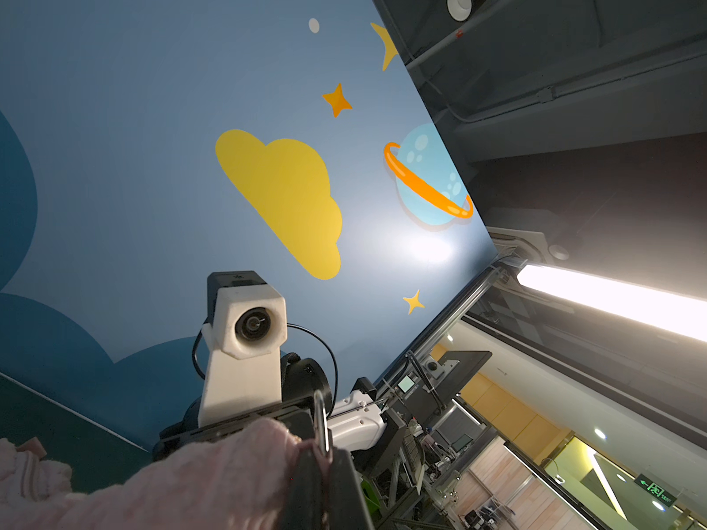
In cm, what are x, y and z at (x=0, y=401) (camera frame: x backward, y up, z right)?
(-40.0, -19.6, -54.8)

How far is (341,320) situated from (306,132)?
1.299 ft

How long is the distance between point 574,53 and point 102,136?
2.19 m

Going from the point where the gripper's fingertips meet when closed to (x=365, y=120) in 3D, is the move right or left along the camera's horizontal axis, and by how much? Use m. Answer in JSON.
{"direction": "right", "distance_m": 0.029}

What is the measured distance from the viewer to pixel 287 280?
25.37 inches

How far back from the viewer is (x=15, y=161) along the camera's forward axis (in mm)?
432

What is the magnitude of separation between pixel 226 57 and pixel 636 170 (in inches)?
89.64

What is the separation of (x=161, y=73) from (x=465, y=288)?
79.8 cm

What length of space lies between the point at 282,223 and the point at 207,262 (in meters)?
0.17

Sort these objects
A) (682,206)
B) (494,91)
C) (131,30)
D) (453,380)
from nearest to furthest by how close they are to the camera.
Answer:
(131,30) → (453,380) → (682,206) → (494,91)

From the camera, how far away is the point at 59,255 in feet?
1.56

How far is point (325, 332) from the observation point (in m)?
0.71

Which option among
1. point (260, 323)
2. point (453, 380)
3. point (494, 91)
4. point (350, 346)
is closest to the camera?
point (260, 323)

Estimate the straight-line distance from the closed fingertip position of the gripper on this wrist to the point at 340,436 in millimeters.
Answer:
334

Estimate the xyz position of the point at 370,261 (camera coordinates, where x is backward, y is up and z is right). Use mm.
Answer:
(-712, 4, 36)

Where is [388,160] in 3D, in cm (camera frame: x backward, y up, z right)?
(-67.3, 21.0, 7.3)

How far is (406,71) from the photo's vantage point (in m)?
0.65

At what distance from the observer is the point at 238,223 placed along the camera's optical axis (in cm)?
58.2

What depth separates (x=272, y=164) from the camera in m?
0.58

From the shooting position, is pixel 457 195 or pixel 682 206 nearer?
pixel 457 195

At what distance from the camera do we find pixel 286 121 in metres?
0.58

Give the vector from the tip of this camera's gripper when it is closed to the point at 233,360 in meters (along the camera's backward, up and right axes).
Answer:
(-0.073, 0.005, -0.062)

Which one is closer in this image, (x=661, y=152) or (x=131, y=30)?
(x=131, y=30)

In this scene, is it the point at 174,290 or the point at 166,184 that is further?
the point at 174,290

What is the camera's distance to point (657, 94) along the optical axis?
58.19 inches

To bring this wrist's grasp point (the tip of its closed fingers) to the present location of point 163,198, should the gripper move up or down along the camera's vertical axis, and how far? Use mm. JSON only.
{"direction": "up", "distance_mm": 170}

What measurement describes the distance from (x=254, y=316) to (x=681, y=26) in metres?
2.14
